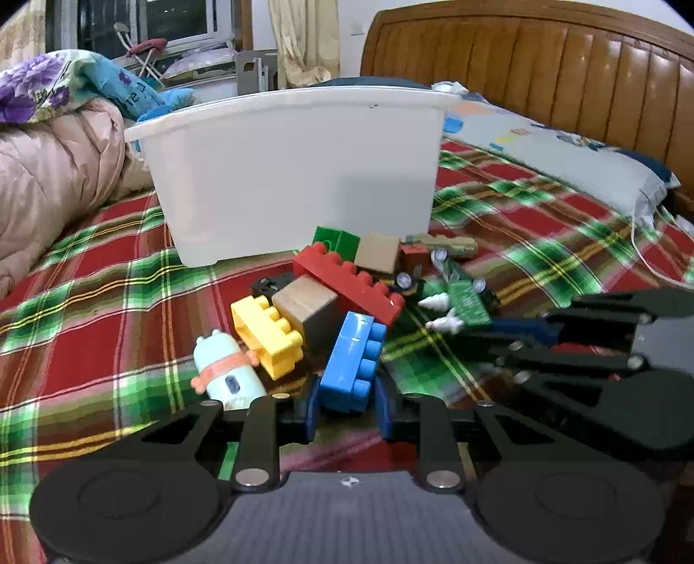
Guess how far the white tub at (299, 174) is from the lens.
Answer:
around 229 mm
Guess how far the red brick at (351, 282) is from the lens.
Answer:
around 189 mm
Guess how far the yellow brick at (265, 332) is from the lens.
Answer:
around 174 mm
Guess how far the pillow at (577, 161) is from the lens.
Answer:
around 456 mm
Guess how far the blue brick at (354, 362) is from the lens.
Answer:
around 147 mm
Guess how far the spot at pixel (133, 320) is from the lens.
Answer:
around 212 mm
